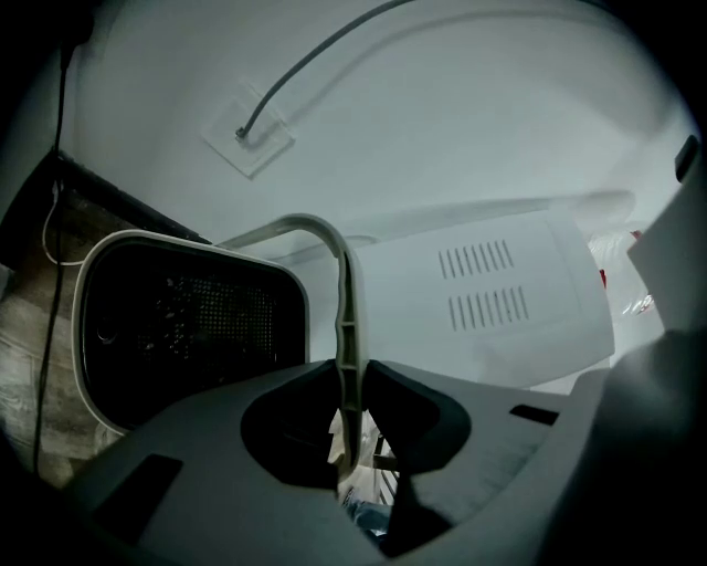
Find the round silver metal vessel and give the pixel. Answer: can't see any round silver metal vessel
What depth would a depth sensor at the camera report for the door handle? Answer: not in frame
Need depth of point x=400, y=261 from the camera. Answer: 283 mm
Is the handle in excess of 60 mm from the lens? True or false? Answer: true
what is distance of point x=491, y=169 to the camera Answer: 165 mm
